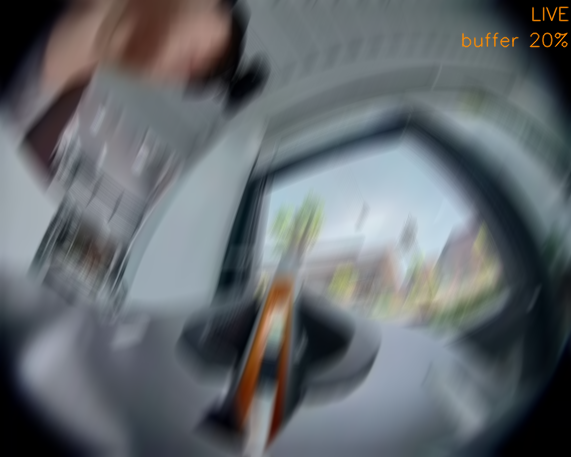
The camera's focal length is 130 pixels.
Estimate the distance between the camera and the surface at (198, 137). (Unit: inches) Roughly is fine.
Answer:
56 inches
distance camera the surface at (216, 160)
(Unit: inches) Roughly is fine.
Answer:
22 inches
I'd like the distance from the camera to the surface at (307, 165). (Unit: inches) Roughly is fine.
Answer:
25 inches
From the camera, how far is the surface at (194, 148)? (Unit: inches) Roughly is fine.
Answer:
56 inches
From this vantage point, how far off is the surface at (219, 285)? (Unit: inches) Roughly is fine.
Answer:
16 inches
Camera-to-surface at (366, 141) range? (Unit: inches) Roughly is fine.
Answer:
19 inches
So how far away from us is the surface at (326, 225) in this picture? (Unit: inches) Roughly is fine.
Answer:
19 inches
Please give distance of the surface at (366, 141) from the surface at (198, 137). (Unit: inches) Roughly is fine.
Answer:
75 inches
